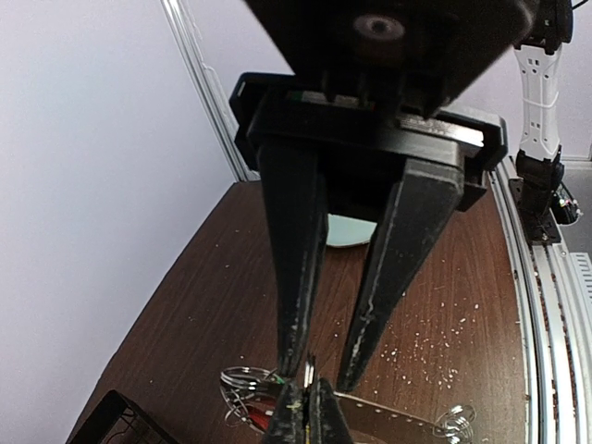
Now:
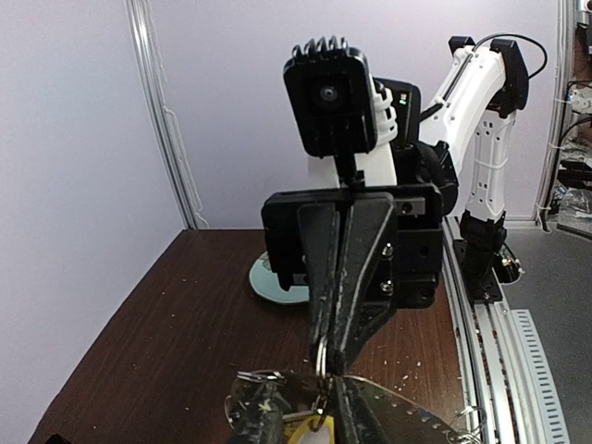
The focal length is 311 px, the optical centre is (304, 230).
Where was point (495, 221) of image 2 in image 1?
[552, 160]
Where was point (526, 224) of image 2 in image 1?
[583, 164]
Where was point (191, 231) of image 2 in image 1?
[242, 183]
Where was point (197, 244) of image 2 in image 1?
[249, 196]
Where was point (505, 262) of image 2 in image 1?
[563, 202]
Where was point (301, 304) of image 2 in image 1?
[357, 246]
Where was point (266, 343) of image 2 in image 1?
[322, 287]
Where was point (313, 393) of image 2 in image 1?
on the gripper
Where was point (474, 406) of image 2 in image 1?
[531, 353]
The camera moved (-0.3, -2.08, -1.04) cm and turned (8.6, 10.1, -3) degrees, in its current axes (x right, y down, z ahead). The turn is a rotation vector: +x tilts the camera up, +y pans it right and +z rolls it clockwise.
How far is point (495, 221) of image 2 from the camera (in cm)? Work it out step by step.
In image 1: (552, 160)
Lens distortion: too large to triangulate
Depth ≈ 46.0 cm
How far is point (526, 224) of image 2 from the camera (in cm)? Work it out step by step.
In image 1: (583, 164)
Lens distortion: too large to triangulate
Depth ≈ 68.3 cm
